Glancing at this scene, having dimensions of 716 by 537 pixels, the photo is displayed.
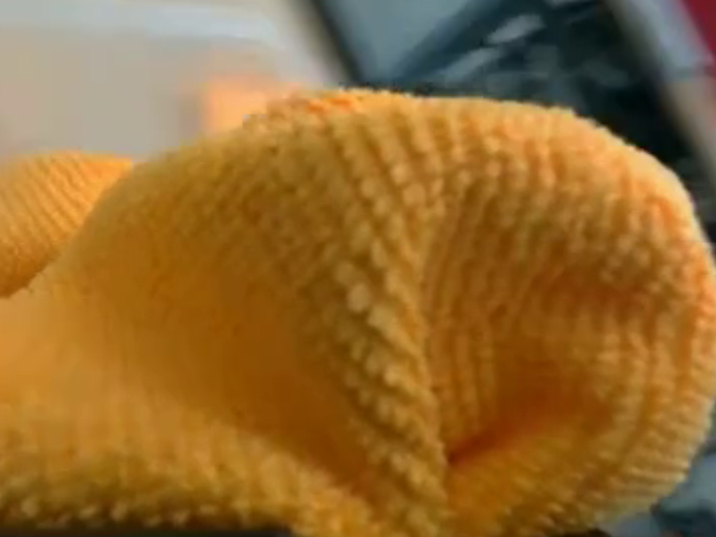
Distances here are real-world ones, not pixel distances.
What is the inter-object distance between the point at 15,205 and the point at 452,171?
59mm

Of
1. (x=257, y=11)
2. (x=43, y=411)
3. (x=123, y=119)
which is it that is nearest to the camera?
(x=43, y=411)

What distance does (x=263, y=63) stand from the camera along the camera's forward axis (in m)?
0.47

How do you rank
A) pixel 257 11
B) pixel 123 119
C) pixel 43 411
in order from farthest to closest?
pixel 257 11, pixel 123 119, pixel 43 411

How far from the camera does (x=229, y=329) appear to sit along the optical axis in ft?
0.20

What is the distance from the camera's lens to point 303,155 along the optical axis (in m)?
0.06

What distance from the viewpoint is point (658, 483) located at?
2.64 inches

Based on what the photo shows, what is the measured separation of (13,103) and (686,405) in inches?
12.71

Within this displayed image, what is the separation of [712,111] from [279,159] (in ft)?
6.70

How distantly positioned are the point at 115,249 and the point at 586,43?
8.419 ft

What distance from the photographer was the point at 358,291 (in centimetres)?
5.9

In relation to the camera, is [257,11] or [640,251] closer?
[640,251]

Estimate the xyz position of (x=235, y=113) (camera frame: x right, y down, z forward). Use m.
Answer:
(-0.082, -0.102, 0.424)

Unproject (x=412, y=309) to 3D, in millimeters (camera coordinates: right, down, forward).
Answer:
(5, 4, 61)

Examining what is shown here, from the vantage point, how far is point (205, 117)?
40.1 cm

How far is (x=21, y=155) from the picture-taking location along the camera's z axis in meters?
0.29

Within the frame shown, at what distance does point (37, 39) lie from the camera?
1.074ft

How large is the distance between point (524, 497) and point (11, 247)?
0.07 metres

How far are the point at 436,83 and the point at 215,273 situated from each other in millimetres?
2738

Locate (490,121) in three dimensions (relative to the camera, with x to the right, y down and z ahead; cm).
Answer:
(1.2, -1.4, 6.3)

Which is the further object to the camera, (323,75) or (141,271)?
(323,75)

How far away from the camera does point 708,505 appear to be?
3.25m
